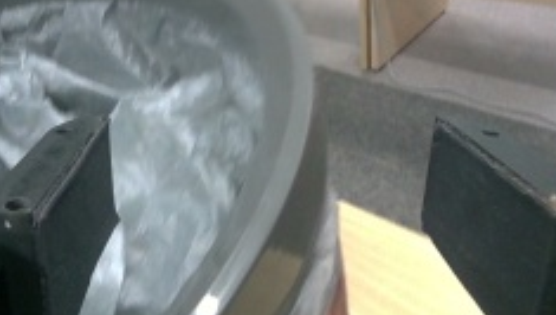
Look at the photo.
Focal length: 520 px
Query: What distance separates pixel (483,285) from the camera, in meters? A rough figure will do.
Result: Close to 0.09 m.
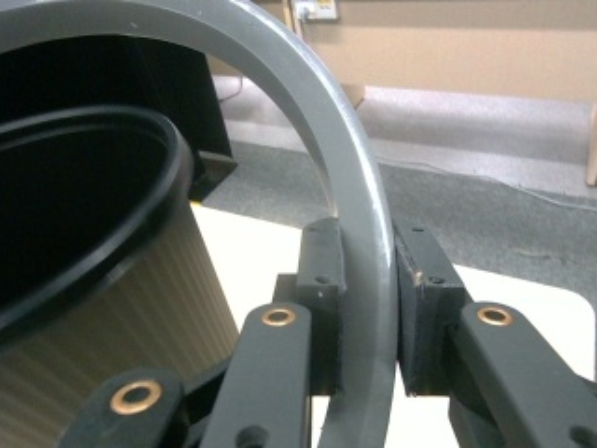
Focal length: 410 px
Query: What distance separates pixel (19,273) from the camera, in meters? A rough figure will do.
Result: Close to 0.39 m.
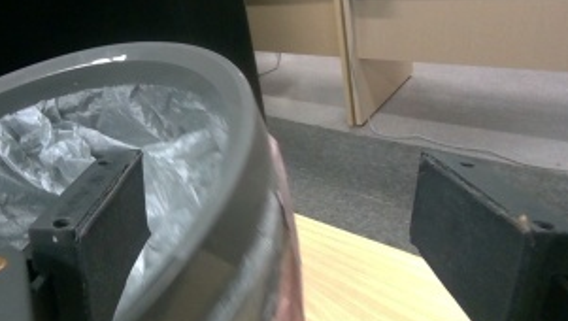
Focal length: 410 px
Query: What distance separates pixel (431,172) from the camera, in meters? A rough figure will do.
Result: Close to 0.09 m.
